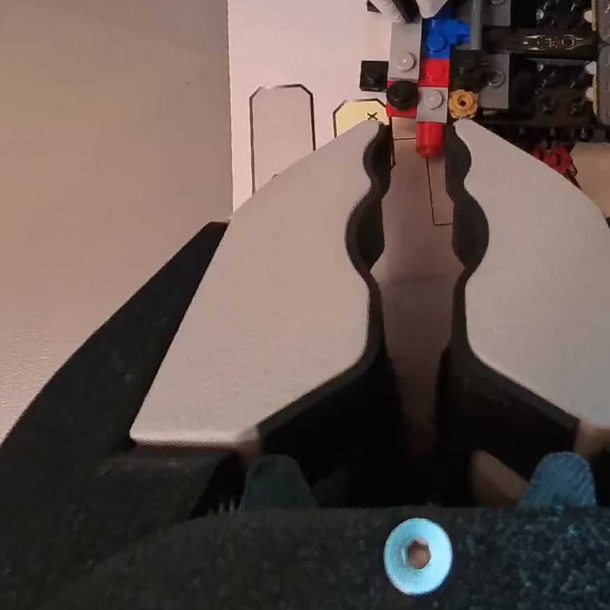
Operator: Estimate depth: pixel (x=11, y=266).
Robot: Pixel (x=11, y=266) sits about 16.3 centimetres away.
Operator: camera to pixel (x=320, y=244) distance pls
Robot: It's about 9.2 centimetres away.
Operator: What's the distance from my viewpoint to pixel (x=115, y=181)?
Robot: It's about 16.0 centimetres away.
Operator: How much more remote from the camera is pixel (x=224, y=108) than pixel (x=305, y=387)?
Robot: 8.1 centimetres behind.
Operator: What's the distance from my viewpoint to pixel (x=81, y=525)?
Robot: Looks like 6.9 centimetres.
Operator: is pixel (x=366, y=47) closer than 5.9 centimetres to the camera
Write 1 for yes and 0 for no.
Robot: 0
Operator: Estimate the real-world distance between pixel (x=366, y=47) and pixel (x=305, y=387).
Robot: That's roughly 11.2 centimetres.
